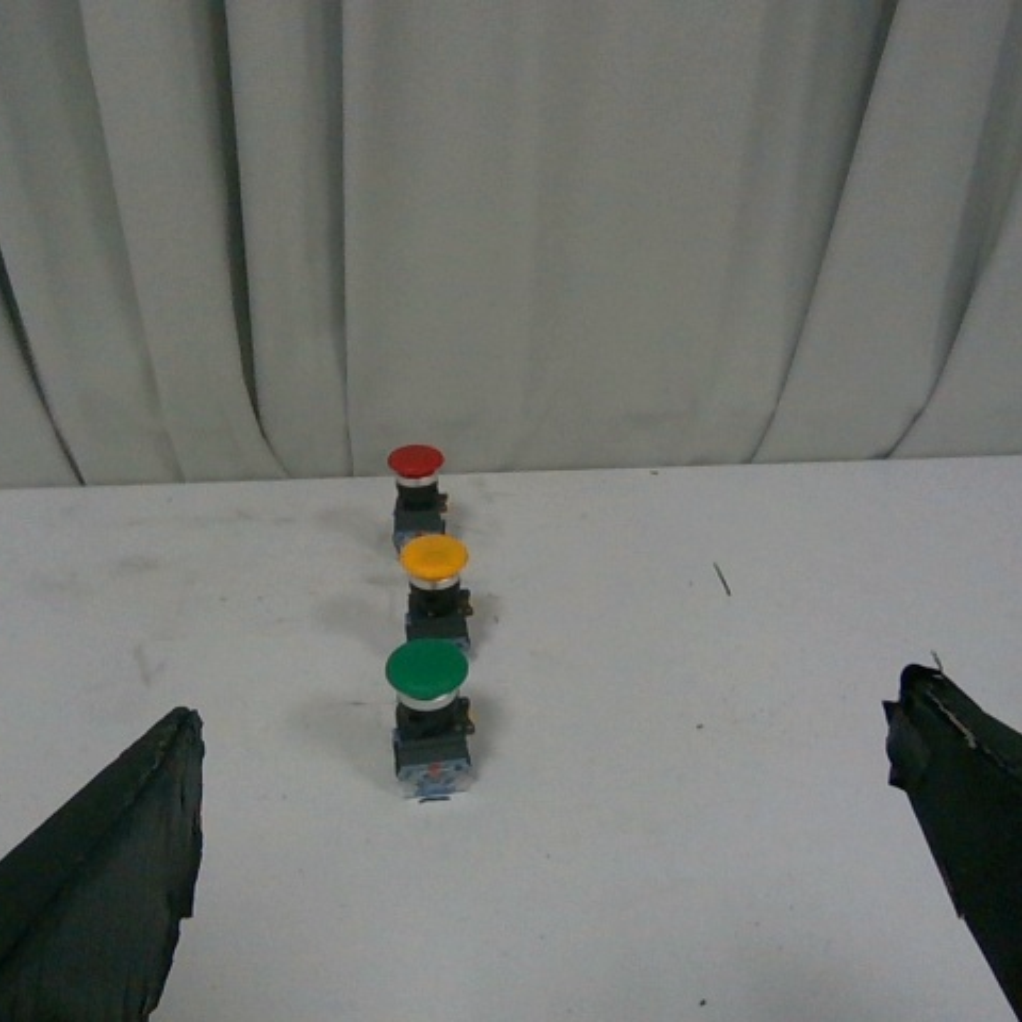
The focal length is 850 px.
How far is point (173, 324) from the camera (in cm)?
61.1
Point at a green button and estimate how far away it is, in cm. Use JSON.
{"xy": [429, 669], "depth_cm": 39.5}
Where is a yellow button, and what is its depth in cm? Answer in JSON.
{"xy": [433, 558], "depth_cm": 47.4}
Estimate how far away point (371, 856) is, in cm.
39.5
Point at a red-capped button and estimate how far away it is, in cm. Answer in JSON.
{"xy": [418, 458], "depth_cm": 57.3}
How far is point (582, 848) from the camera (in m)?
0.395
